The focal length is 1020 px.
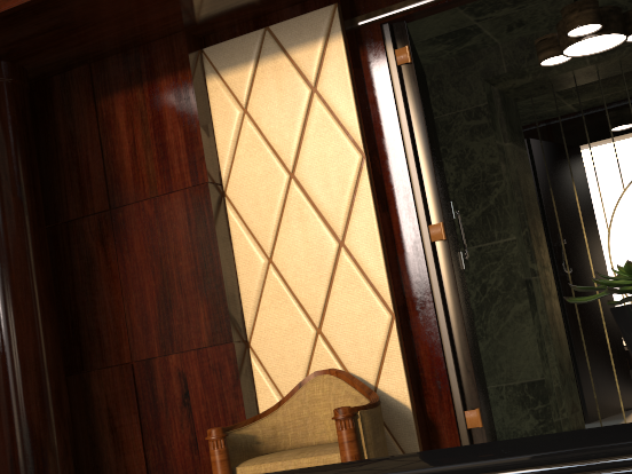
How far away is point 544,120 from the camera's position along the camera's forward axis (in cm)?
533

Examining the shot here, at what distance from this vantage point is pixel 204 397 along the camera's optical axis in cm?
378

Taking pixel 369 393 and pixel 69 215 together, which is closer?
pixel 369 393

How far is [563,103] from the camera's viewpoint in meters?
5.29

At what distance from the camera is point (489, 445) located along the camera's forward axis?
1.33 m

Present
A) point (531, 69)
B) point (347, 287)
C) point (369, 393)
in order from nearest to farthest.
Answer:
point (369, 393), point (347, 287), point (531, 69)

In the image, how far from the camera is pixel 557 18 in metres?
4.88

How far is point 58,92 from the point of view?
4.16 metres

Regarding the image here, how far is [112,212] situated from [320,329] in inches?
38.2

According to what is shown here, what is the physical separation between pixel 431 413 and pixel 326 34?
1.44 meters

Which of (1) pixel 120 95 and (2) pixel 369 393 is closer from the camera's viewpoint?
(2) pixel 369 393

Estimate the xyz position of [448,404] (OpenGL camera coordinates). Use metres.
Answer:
(0.47, -0.59, -3.61)

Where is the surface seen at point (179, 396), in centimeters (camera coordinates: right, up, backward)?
(-52, -60, -383)

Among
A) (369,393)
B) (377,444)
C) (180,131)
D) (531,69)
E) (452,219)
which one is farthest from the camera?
(531,69)

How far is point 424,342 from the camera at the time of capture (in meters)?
3.67

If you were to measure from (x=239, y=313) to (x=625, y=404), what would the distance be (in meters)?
2.28

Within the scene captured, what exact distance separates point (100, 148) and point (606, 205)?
260 cm

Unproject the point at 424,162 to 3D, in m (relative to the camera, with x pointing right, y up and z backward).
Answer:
(0.40, 0.28, -3.75)

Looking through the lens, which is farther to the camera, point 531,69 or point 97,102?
point 531,69

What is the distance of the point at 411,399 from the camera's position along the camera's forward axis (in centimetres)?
356

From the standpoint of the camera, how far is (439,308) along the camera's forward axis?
3.67 metres

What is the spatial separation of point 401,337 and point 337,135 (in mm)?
768

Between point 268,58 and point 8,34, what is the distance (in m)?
0.95
